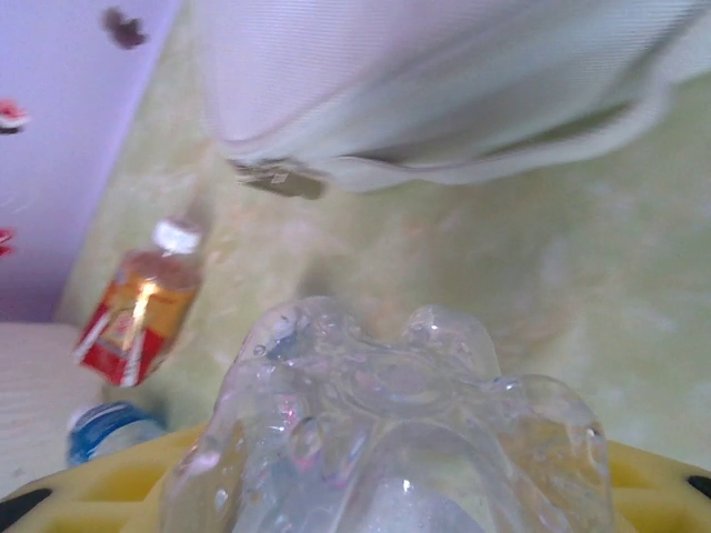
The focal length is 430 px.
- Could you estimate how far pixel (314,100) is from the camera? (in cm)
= 15.5
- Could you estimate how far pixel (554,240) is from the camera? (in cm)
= 18.9
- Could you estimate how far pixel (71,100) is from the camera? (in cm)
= 43.7
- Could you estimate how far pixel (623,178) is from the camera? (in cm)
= 17.5
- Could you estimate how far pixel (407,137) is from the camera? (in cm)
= 16.8
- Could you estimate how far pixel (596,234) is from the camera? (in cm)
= 18.0
